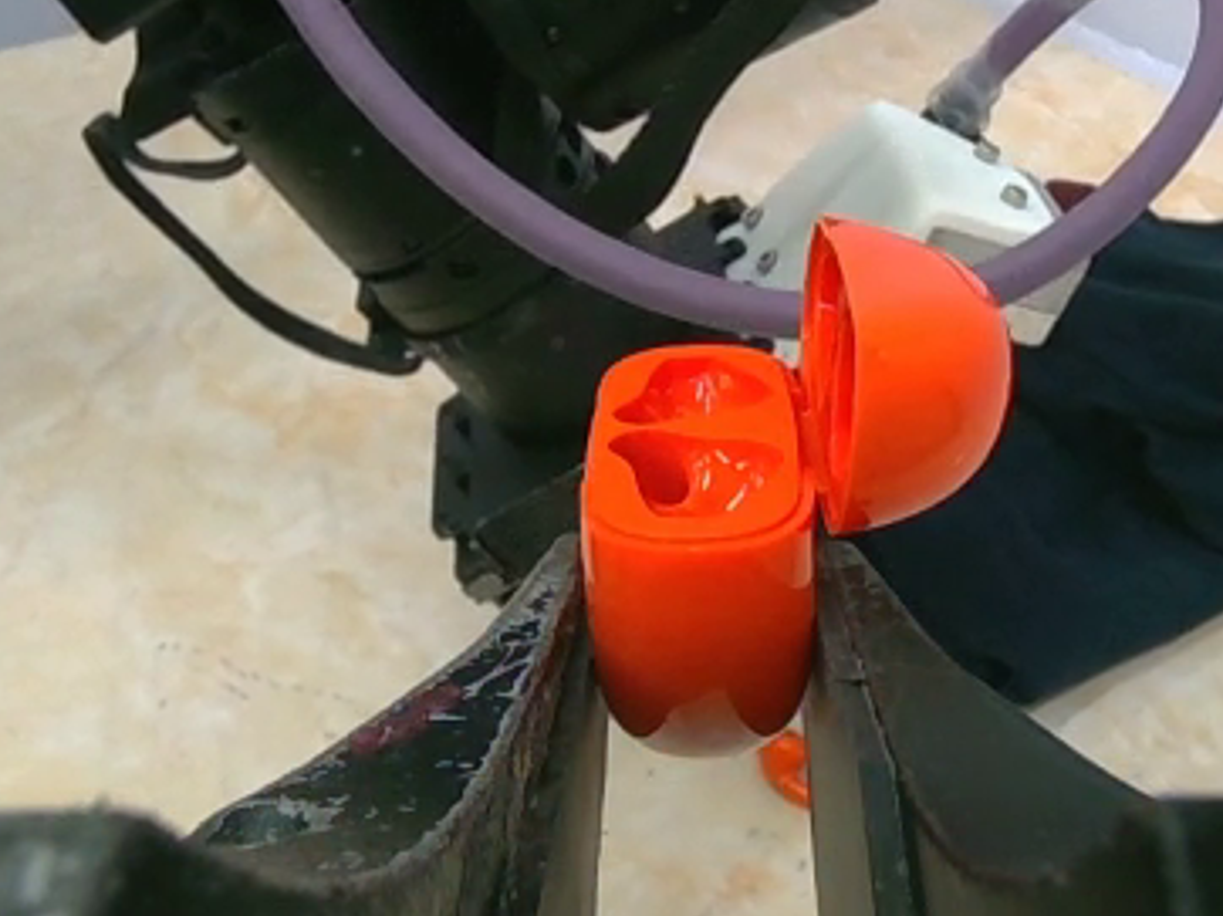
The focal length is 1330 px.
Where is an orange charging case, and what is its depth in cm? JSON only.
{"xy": [724, 451], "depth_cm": 12.3}
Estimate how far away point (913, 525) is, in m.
0.393
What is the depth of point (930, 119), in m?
0.303
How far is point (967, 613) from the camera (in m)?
0.376
